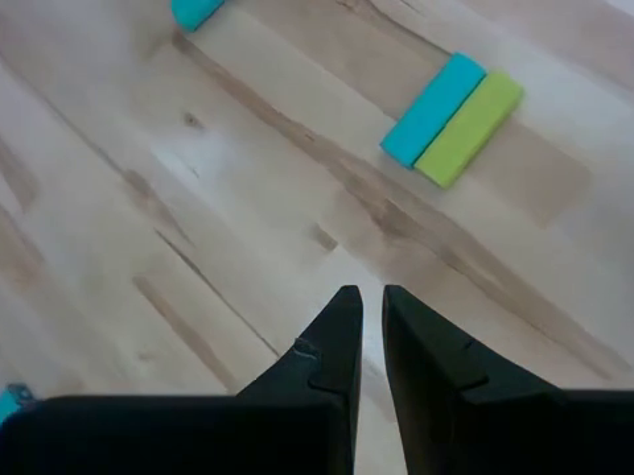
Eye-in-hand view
(1) From where the camera stands, is the spot at (301,265) or the spot at (4,205) closer?
Solution: the spot at (301,265)
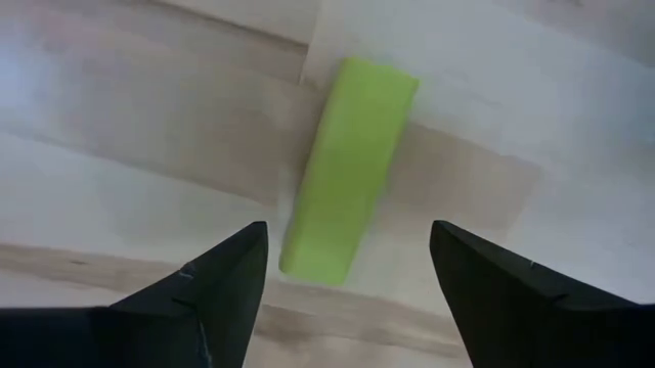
(2) From where the camera stands, is the spot at (312,213) or the spot at (362,326) closer?
Solution: the spot at (312,213)
